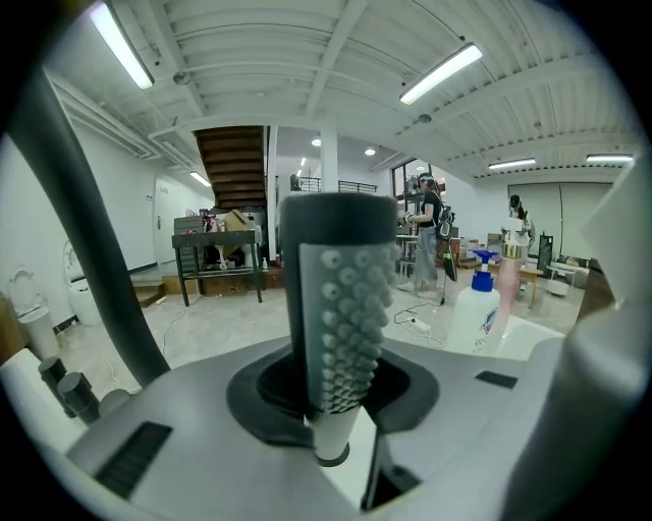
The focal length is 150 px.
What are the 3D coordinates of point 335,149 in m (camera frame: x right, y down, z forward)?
(0.147, -1.761, 2.124)

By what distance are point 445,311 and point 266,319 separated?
1.807m

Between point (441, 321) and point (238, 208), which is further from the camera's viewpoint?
point (238, 208)

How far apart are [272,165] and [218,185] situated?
1.658 meters

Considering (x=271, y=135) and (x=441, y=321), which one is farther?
(x=271, y=135)

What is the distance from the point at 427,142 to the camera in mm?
2437

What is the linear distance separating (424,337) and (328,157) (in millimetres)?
2559

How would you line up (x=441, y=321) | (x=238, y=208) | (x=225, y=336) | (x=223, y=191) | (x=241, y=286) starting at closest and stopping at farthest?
(x=225, y=336) < (x=441, y=321) < (x=241, y=286) < (x=223, y=191) < (x=238, y=208)

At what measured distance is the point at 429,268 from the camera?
1588mm

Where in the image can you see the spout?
[88,239]

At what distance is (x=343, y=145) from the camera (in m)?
5.954

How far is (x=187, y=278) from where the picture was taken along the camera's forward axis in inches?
56.51

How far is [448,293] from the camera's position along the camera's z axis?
1756 millimetres

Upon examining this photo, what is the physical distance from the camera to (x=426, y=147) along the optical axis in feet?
8.455

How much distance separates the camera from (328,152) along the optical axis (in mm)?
2098

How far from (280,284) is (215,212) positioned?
74.45 inches

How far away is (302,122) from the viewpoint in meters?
1.912

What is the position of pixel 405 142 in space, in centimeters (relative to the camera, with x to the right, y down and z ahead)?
(165.0, -243.3, 252.0)
